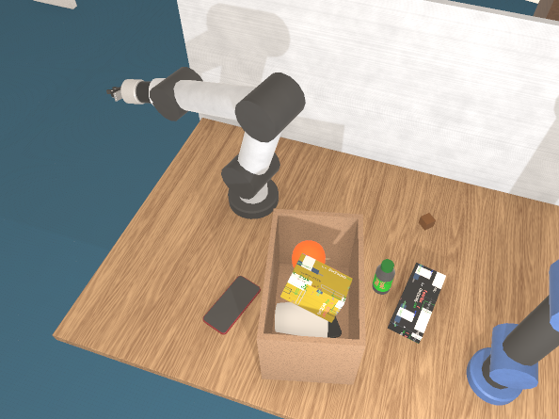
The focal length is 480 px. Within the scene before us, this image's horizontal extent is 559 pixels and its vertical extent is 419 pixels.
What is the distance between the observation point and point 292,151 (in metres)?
1.480

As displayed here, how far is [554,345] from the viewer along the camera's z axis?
0.803 m

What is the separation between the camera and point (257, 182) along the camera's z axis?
1.212 m

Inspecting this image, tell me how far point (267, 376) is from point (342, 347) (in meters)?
0.233

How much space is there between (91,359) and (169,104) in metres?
0.967

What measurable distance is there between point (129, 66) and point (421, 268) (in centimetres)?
218.5

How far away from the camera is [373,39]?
1137mm

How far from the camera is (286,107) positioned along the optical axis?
0.997m

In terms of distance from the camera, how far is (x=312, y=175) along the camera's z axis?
141.7 centimetres

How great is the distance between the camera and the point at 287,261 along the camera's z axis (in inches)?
48.11

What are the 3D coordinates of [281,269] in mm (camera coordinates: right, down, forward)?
(7, 153, 1224)

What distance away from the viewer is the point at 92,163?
228.2 centimetres

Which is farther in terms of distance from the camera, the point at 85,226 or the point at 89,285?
the point at 85,226

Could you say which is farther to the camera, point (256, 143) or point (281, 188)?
point (281, 188)

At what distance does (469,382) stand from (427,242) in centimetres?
37.1

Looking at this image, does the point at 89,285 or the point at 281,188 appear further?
the point at 281,188

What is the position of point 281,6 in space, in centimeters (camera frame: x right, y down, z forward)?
(0.6, -50.1, 115.7)
